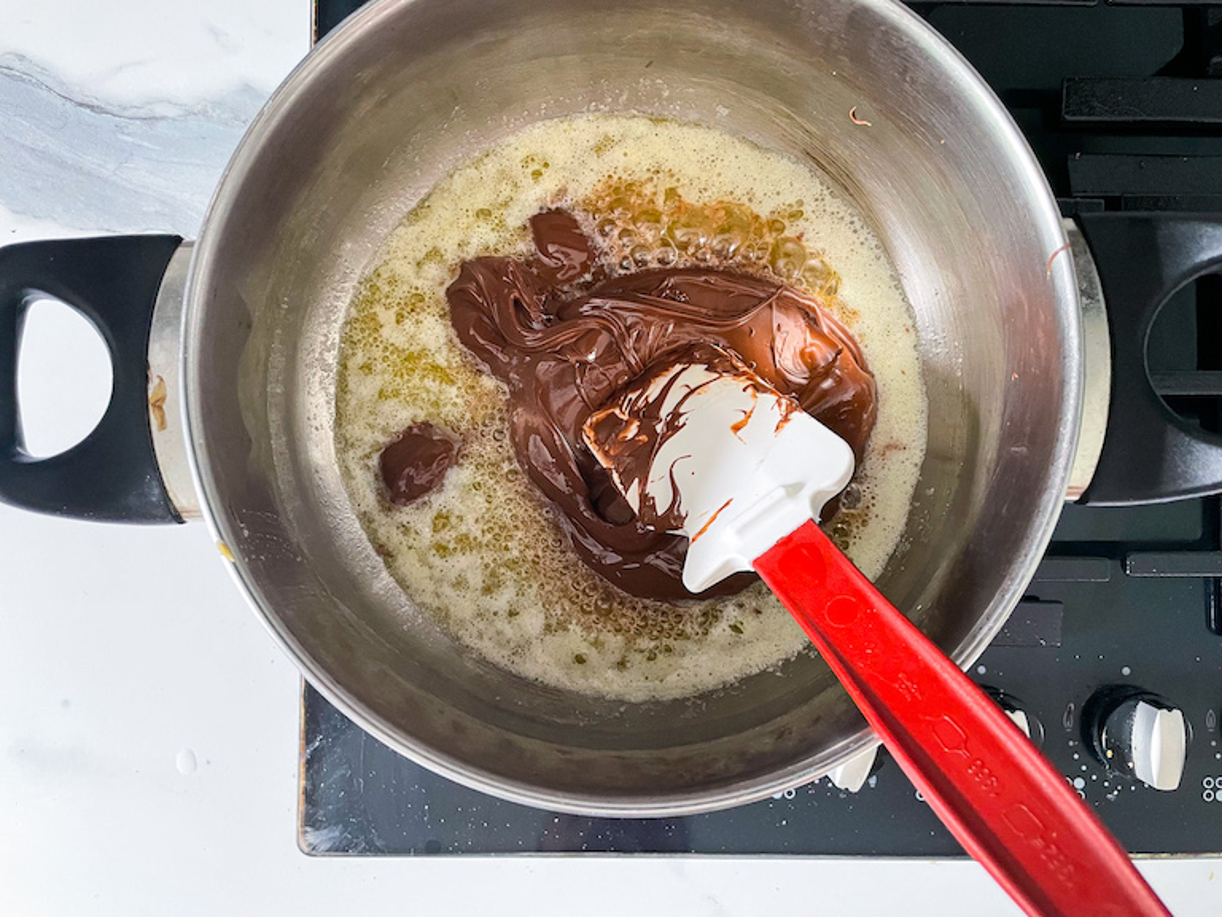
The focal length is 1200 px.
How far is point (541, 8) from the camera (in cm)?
42.0
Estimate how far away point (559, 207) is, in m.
0.470
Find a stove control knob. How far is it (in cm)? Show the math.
Location: (1138, 734)
Edges: (1092, 698), (1183, 772)
Size in pixels = √((1183 - 1092)² + (772 - 698)²) = 117 px
Physical size ≈ 4.3 cm
Distance from the camera = focal length · physical size / size in pixels = 1200 · 4.3 / 117 = 44.1 cm
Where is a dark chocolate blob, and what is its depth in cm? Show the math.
Location: (416, 462)
Edges: (387, 495), (443, 432)
Size in pixels = √((443 - 387)² + (495 - 432)²) = 84 px
Physical size ≈ 3.2 cm
Distance from the camera = focal length · physical size / size in pixels = 1200 · 3.2 / 84 = 45.7 cm
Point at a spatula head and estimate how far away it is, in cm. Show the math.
Location: (716, 459)
Edges: (595, 411), (821, 507)
Size in pixels = √((821 - 595)² + (507 - 411)²) = 246 px
Physical size ≈ 8.4 cm
Distance from the camera = focal length · physical size / size in pixels = 1200 · 8.4 / 246 = 41.0 cm
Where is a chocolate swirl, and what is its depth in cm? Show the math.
Location: (611, 347)
Edges: (459, 338), (875, 405)
Size in pixels = √((875 - 459)² + (405 - 338)²) = 421 px
Physical size ≈ 16.1 cm
Distance from the camera = focal length · physical size / size in pixels = 1200 · 16.1 / 421 = 45.9 cm
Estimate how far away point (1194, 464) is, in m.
0.391
